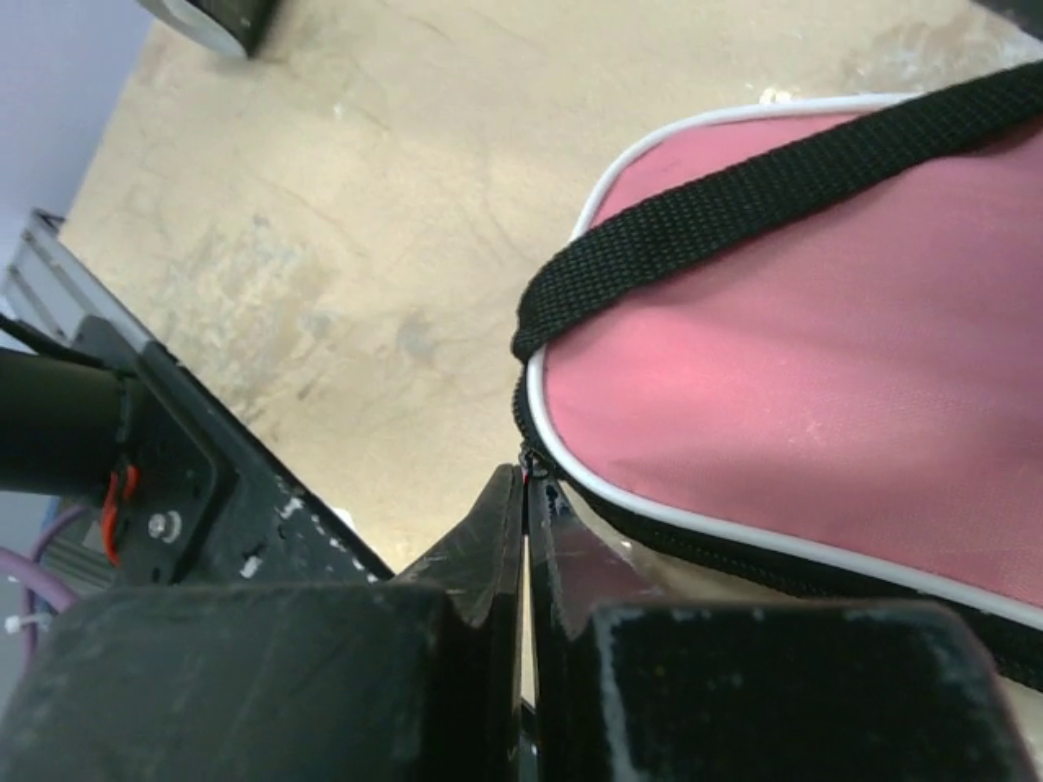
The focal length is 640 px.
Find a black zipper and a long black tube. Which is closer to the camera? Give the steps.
Black zipper: pixel (1016, 644), depth ≈ 10.5 cm
Long black tube: pixel (62, 411), depth ≈ 27.5 cm
Depths: 10.5 < 27.5
Closer to the camera: black zipper
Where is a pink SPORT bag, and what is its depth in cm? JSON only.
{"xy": [779, 341], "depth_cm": 12.4}
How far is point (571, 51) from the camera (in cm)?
21.4
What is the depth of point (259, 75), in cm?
34.2
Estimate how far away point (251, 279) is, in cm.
30.0
